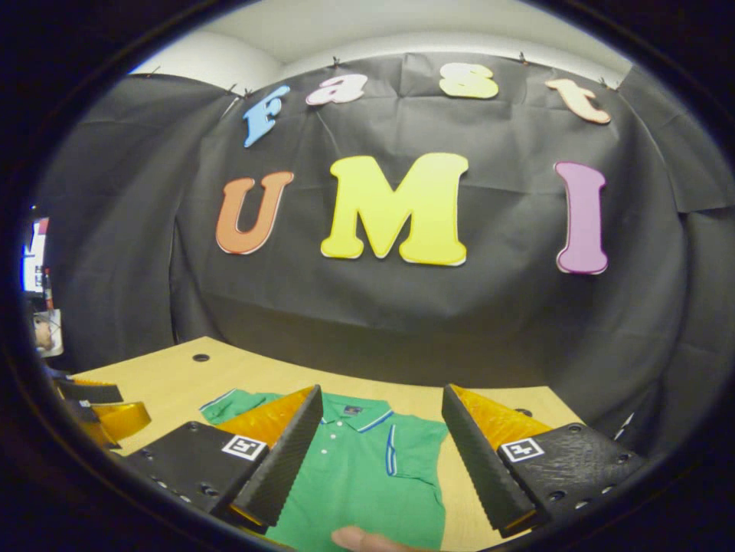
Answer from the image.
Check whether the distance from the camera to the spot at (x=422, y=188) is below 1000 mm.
yes

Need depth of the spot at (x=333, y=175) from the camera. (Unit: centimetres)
62.9 cm

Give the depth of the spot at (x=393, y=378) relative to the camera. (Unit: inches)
23.1 in

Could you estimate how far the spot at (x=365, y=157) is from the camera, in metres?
0.600 m

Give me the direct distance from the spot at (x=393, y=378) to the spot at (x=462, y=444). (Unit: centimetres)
54.3 cm

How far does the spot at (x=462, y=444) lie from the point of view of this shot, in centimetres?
8.7 cm

